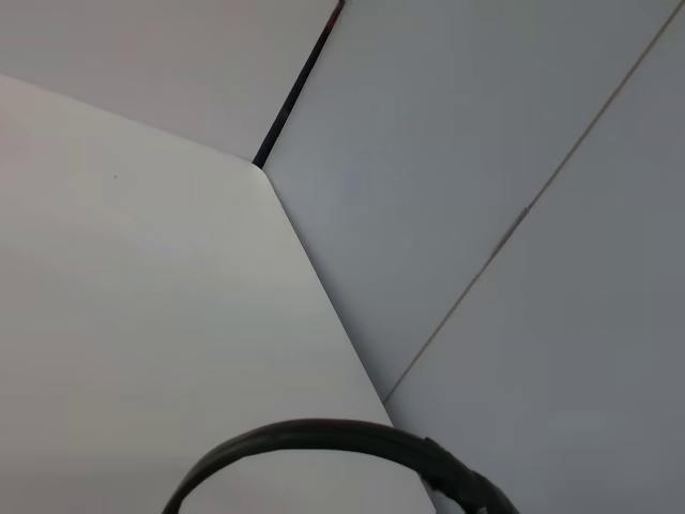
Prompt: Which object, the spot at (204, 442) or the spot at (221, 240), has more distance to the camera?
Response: the spot at (221, 240)

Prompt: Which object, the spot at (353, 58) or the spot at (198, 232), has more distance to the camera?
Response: the spot at (353, 58)

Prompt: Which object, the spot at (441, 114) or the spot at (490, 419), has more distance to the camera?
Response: the spot at (441, 114)

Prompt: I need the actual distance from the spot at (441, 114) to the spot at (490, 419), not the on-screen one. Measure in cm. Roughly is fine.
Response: 28 centimeters

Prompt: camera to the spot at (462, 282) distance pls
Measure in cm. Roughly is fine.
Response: 53 centimeters

